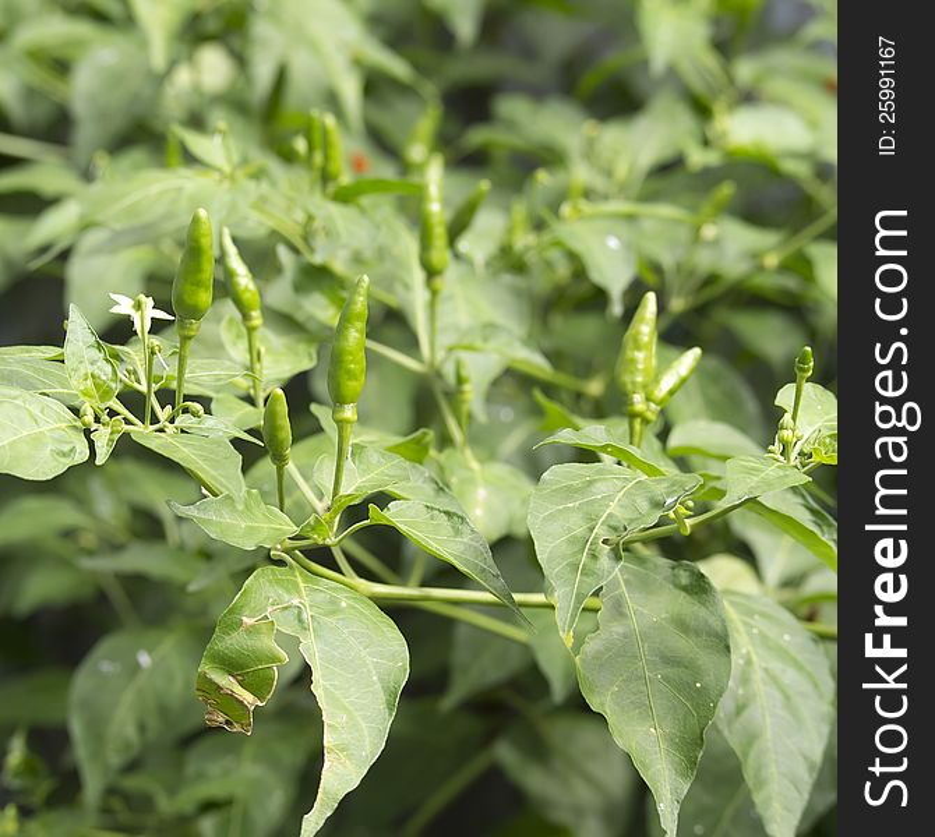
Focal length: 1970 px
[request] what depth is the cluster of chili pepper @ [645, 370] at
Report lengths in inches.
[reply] About 19.3 in
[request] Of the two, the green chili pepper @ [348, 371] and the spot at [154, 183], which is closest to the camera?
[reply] The green chili pepper @ [348, 371]
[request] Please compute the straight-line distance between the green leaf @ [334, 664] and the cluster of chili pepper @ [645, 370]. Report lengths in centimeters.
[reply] About 12.0 cm
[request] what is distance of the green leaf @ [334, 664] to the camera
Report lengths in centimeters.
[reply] About 42.1 cm
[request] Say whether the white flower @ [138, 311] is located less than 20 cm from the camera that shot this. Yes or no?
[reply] No
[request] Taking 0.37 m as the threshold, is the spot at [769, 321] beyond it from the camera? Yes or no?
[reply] Yes
